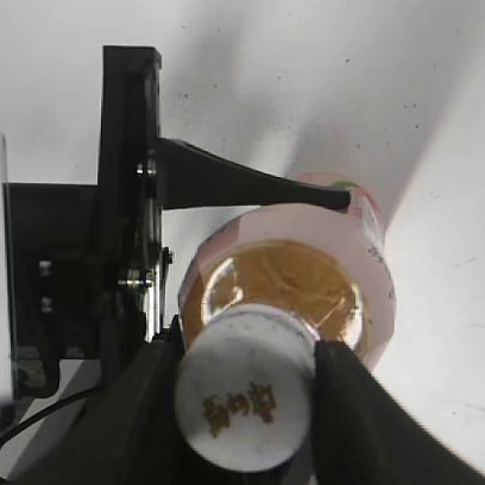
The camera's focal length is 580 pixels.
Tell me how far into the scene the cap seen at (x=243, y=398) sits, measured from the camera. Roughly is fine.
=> about 0.11m
